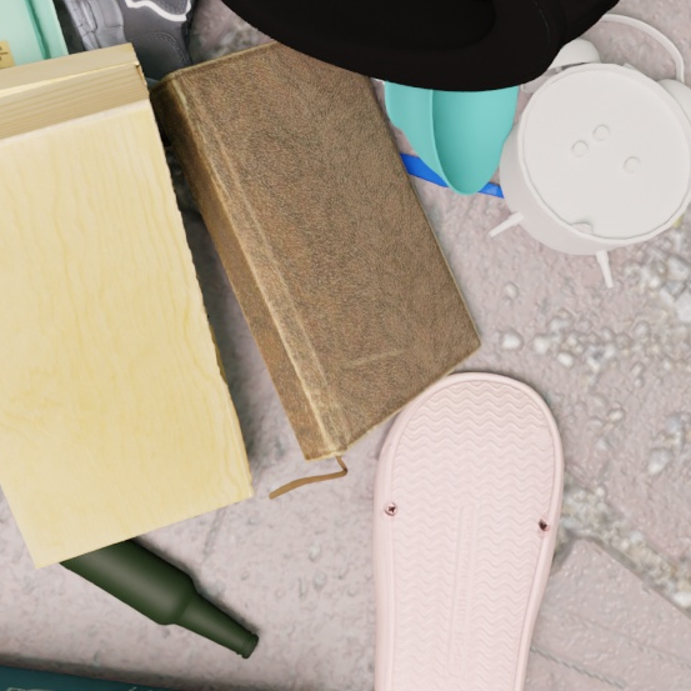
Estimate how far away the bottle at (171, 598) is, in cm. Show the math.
Opposite edges: (92, 551), (254, 649)
True size ≈ 10.8 cm
Size in the image = √((254 - 92)² + (649 - 551)²) = 189 px
Focal length ≈ 1150 px
Distance from the camera = focal length · true size / size in the image = 1150 · 10.8 / 189 = 65.7 cm
